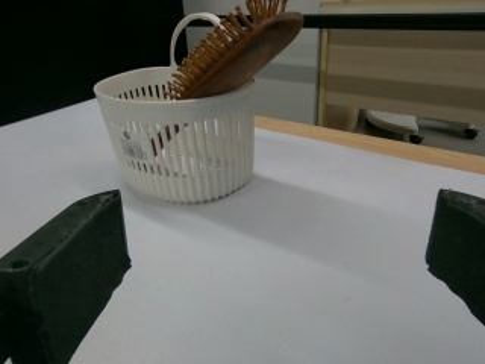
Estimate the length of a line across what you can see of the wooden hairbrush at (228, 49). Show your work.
Actual span ≈ 4.6 cm
Edges: (210, 31), (254, 75)
Span in the image = √((254 − 210)² + (75 − 31)²) = 62 px
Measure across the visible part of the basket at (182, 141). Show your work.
Actual span ≈ 14.3 cm
Edges: (116, 155), (252, 81)
Span in the image = √((252 − 116)² + (155 − 81)²) = 155 px
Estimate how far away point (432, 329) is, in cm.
18.5
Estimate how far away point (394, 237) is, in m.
0.26
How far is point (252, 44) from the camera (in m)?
0.22
